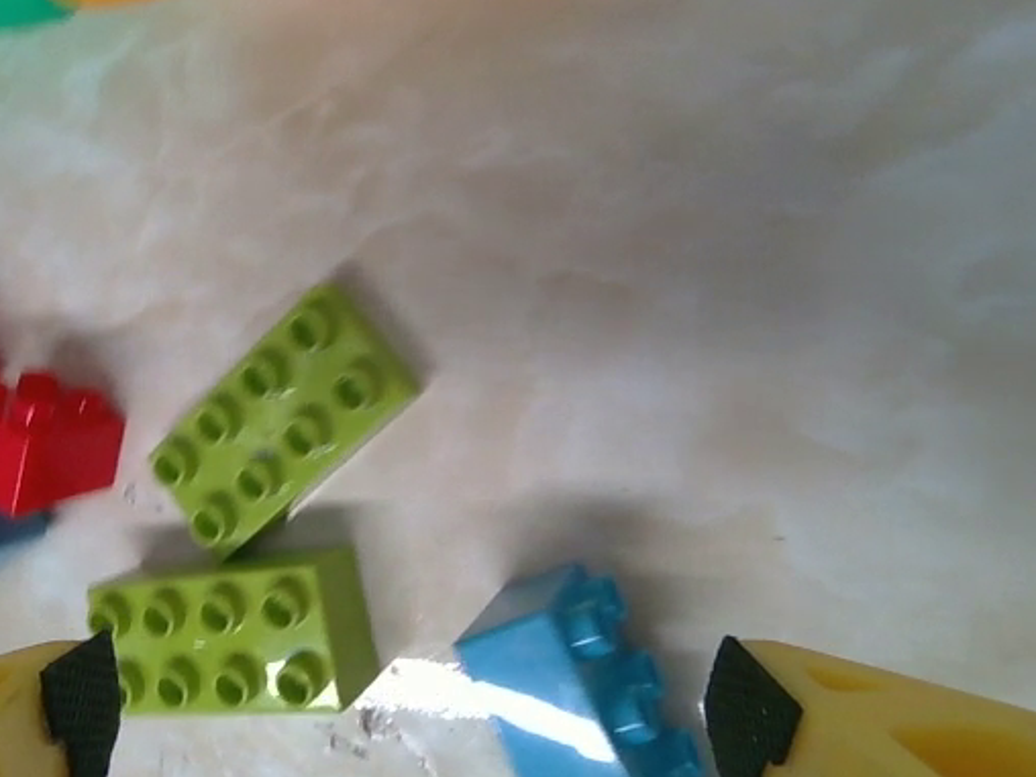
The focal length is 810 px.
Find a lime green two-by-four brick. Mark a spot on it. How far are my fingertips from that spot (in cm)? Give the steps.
Where the fingertips would meet: at (409, 680), depth: about 9.3 cm
Lime green two-by-four brick: at (231, 631), depth: about 17.0 cm
Forward = object depth - fingertip depth = 17.0 - 9.3 = 7.7 cm
Right of the fingertips: about -3.7 cm
Down from the fingertips: about 1.9 cm
Total distance = sqrt(forward^2 + right^2 + down^2) = sqrt(7.7^2 + (-3.7)^2 + 1.9^2) = 8.8 cm
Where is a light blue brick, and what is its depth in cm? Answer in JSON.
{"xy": [598, 698], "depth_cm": 13.7}
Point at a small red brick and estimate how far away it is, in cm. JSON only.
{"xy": [23, 441], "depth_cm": 17.8}
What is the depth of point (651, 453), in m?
0.157
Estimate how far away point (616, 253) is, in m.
0.157
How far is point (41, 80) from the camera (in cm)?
20.8
